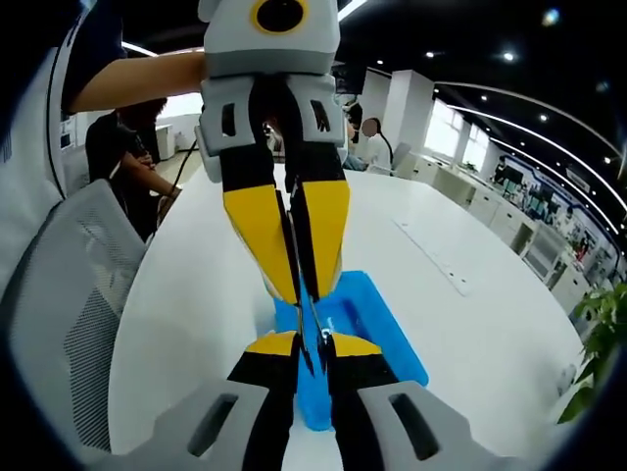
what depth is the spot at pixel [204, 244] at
33.1cm
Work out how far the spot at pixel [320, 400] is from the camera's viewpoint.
16.3cm
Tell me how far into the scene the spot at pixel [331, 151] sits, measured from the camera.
9.0cm
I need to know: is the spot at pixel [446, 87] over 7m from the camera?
nope
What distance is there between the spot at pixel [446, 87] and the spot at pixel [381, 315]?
521.5cm
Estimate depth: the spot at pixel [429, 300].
31.0cm
